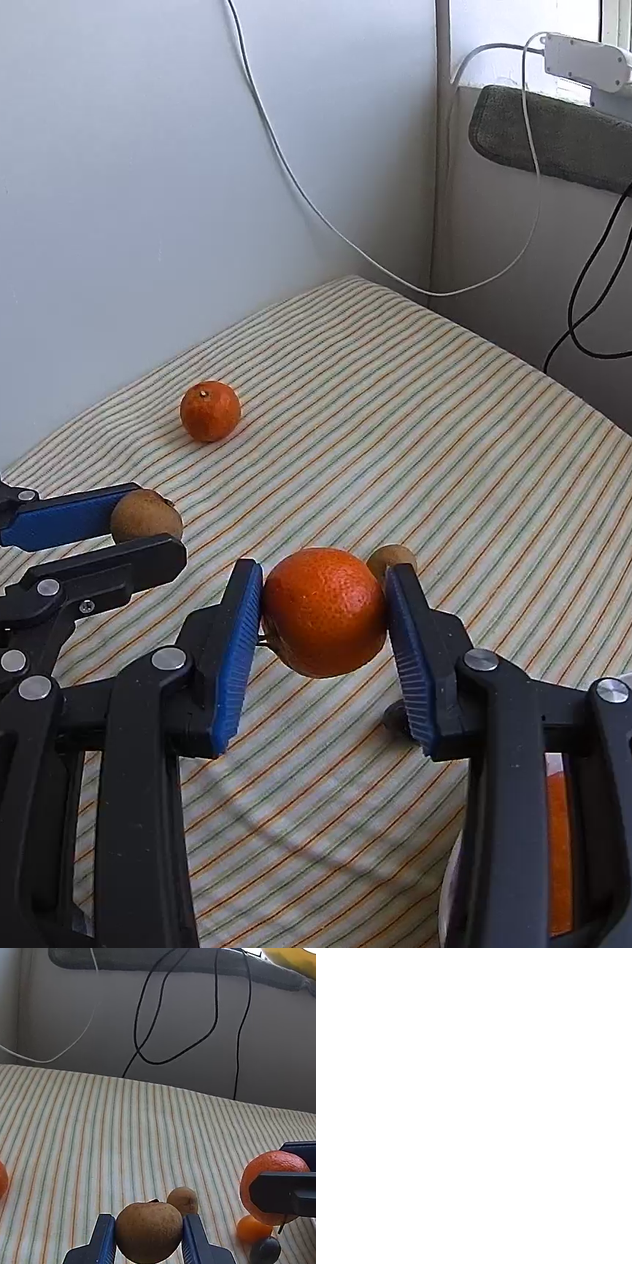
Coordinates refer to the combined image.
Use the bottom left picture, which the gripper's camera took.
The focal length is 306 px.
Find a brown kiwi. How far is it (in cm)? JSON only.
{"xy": [149, 1233], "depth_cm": 10.6}
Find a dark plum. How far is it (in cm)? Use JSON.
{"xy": [265, 1251], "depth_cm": 19.6}
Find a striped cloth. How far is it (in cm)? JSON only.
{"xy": [56, 1142], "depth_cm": 26.8}
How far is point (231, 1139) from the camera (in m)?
0.327
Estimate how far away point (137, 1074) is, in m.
0.497
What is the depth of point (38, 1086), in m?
0.333
